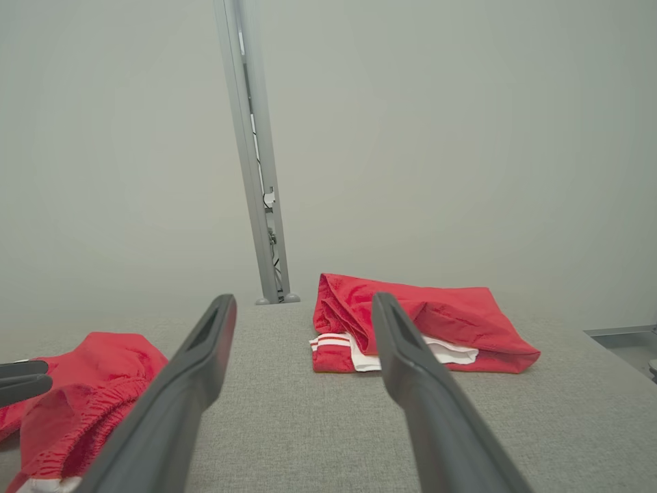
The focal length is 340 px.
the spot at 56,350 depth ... 39.1 centimetres
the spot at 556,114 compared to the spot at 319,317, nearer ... the spot at 319,317
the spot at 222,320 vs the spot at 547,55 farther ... the spot at 547,55
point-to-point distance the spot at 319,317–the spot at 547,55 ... 68.5 centimetres
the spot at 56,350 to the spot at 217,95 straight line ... 52.9 centimetres
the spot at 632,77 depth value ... 71.5 centimetres
